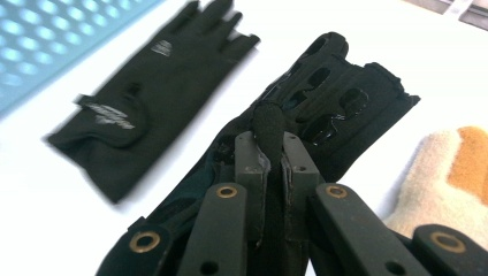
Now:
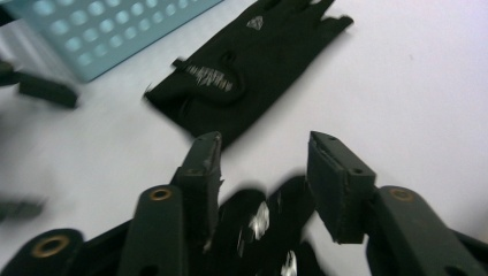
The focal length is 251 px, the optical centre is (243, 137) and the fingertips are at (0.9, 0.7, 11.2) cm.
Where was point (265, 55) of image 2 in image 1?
[170, 85]
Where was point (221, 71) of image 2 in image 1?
[124, 108]
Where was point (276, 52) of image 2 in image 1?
[181, 81]
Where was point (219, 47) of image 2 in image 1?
[124, 80]
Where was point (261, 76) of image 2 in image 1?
[164, 110]
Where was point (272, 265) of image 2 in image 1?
out of view
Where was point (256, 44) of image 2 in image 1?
[160, 74]
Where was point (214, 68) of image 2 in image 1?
[117, 105]
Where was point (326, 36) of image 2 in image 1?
[231, 60]
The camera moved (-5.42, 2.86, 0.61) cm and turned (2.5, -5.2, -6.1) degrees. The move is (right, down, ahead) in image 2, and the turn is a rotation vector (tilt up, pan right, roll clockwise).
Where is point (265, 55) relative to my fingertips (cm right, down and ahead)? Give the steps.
Same point in image 1: (170, 85)
Lens distortion: small
Without the rotation = (170, 85) rotated by (-2.5, 5.2, 6.1) degrees = (200, 91)
Shift in x = 200 - 265 = -65 px
Pixels from centre = 200 - 243 = -43 px
Depth = (focal length * move right - pixels from centre * move ahead) / shift = (251 * (-5.42) - (-43) * 0.61) / (-65) = (-1360.42 - (-26.23)) / (-65) = -1334.19 / (-65) = 20.5 cm
Right of the camera = (x - centre x) * depth / focal length = (265 - 243) * 20.5 / 251 = 1.8 cm
Down from the camera = (y - centre y) * depth / focal length = (55 - 137) * 20.5 / 251 = -6.7 cm
From the fingertips = (right, down, depth) - fingertips = (1.8, -6.7, 20.5) - (0.9, 0.7, 11.2) = (0.9, -7.4, 9.3) cm
Between the fingers? no
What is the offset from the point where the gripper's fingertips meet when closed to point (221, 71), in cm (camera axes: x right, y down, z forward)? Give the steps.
Same point in image 1: (124, 108)
Lens distortion: small
Without the rotation = (124, 108) rotated by (-2.5, 5.2, 6.1) degrees = (154, 109)
Shift in x = 154 - 221 = -67 px
Pixels from centre = 154 - 243 = -89 px
Depth = (focal length * move right - pixels from centre * move ahead) / shift = (251 * (-5.42) - (-89) * 0.61) / (-67) = (-1360.42 - (-54.29)) / (-67) = -1306.13 / (-67) = 19.5 cm
Right of the camera = (x - centre x) * depth / focal length = (221 - 243) * 19.5 / 251 = -1.7 cm
Down from the camera = (y - centre y) * depth / focal length = (71 - 137) * 19.5 / 251 = -5.1 cm
From the fingertips = (right, down, depth) - fingertips = (-1.7, -5.1, 19.5) - (0.9, 0.7, 11.2) = (-2.6, -5.8, 8.3) cm
Between the fingers? no
